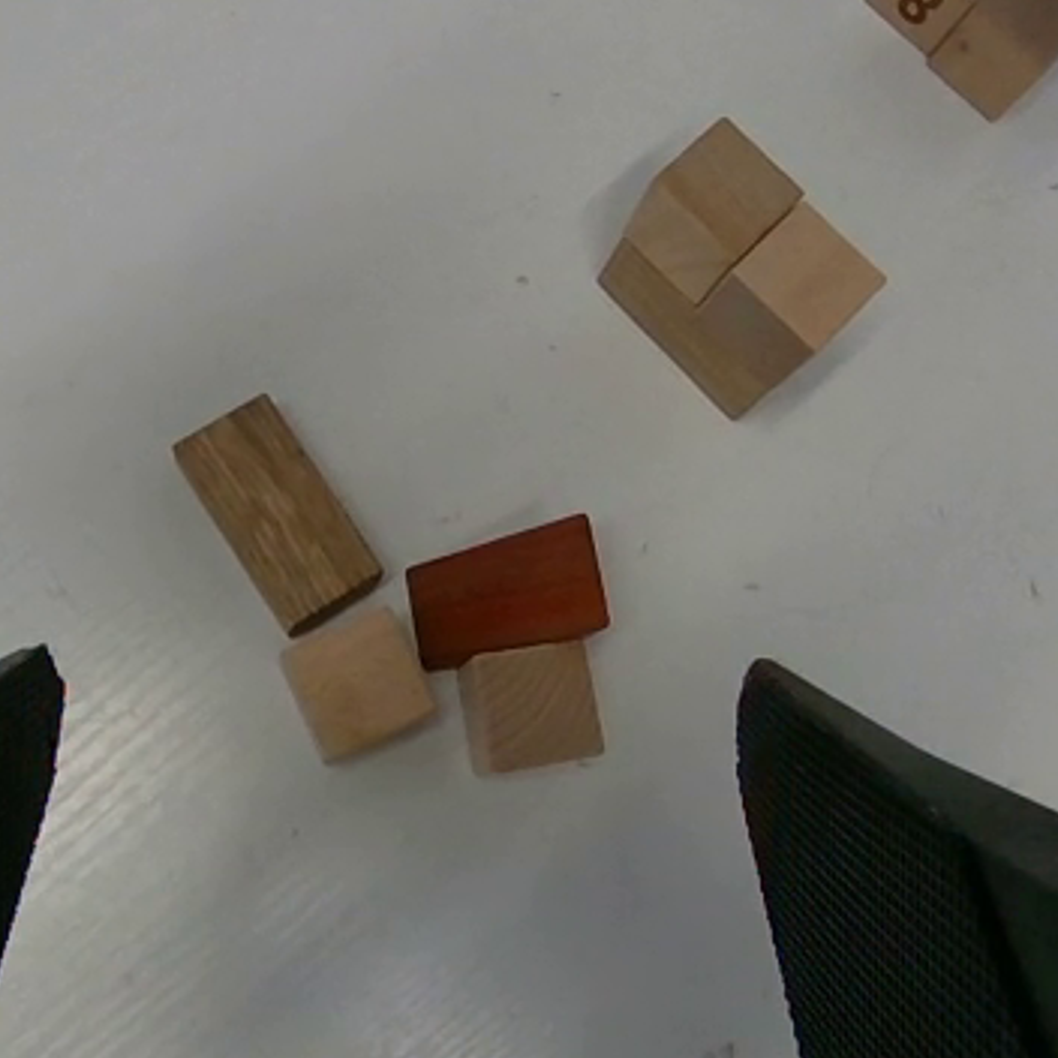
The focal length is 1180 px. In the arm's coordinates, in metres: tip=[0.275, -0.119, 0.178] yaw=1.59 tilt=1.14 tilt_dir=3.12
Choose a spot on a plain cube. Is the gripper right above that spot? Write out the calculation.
Plain cube: pixel (359, 683)
Going straight down, the gripper lands at: (352, 759)
Error right in the image ≈ 0.001 m
Error up in the image ≈ 0.019 m
Image right, in the arm's axes = (cos(yaw), sin(yaw)) = (cos(1.59), sin(1.59)) = (-0.019, 1.000)
Image up, in the arm's axes = (-sin(yaw), cos(yaw)) = (-1.000, -0.019)
Move = error right × image right + error up × image up = 0.001 × (-0.019, 1.000) + 0.019 × (-1.000, -0.019) = (-0.019, 0.001) m
Goal = tip + move = (0.275, -0.119) + (-0.019, 0.001) = (0.256, -0.118) m
Length of the move = √((-0.019)² + 0.001²) = 0.019 m
Lined up (within 0.02 m)? 0.019 < 0.02, so yes
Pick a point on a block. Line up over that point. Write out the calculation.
Block: pixel (293, 533)
Going straight down, the gripper lands at: (352, 759)
Error right in the image ≈ -0.018 m
Error up in the image ≈ 0.059 m
Image right, in the arm's axes = (cos(yaw), sin(yaw)) = (cos(1.59), sin(1.59)) = (-0.019, 1.000)
Image up, in the arm's axes = (-sin(yaw), cos(yaw)) = (-1.000, -0.019)
Move = error right × image right + error up × image up = -0.018 × (-0.019, 1.000) + 0.059 × (-1.000, -0.019) = (-0.059, -0.019) m
Goal = tip + move = (0.275, -0.119) + (-0.059, -0.019) = (0.216, -0.138) m
Length of the move = √((-0.059)² + (-0.019)²) = 0.062 m
Already lined up (within 0.02 m)? 0.062 ≥ 0.02, so no
